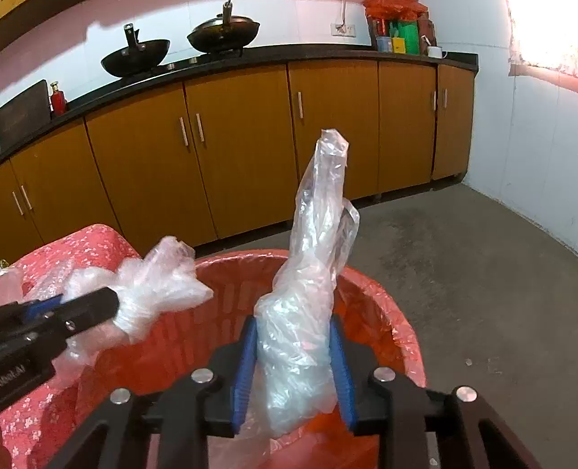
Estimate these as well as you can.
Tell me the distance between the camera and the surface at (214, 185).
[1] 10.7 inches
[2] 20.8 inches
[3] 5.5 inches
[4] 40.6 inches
4
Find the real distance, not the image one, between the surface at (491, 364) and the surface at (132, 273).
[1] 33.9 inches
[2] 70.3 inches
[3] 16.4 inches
1
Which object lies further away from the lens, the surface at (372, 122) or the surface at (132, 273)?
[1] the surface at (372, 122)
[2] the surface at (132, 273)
1
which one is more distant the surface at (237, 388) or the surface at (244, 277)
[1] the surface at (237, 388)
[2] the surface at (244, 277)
2
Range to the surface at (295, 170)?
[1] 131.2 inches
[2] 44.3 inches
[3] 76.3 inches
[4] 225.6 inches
2
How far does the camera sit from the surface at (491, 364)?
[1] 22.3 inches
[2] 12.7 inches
1
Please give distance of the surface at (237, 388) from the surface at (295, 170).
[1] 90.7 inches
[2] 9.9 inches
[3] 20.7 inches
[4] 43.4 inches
4
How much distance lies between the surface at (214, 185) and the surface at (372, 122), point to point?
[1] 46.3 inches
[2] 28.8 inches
2
